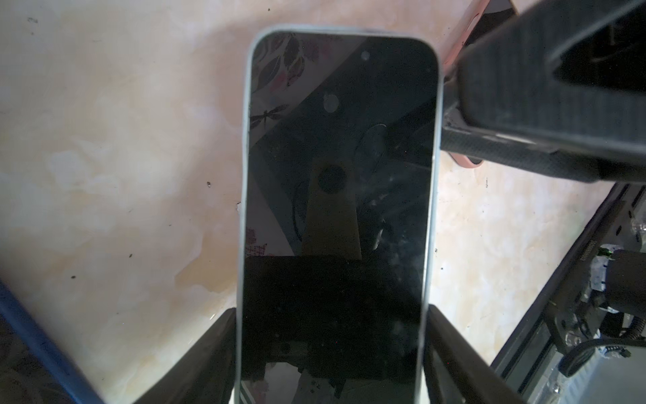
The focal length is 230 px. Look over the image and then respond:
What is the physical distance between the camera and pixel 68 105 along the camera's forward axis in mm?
105

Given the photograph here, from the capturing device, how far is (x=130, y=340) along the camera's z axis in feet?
0.372

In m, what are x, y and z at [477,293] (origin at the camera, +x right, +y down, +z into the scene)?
(0.135, 0.084, 0.202)

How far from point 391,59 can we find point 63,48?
14.9 centimetres

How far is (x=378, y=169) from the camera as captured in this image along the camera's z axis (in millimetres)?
84

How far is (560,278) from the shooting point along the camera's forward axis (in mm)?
244

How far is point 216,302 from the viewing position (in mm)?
127

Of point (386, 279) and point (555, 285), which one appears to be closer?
point (386, 279)

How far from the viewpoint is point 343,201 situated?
0.084 meters

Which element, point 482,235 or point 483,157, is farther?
point 482,235

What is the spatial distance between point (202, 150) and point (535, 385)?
0.357 meters

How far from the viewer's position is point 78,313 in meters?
0.106

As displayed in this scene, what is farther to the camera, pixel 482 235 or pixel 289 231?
pixel 482 235

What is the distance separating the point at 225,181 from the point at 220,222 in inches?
0.85

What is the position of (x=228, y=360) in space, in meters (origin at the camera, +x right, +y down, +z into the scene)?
(-0.034, 0.054, 0.077)

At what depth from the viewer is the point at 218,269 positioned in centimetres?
12.8

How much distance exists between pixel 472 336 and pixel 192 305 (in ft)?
0.740

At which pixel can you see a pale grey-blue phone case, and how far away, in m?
(248, 175), 0.083 m
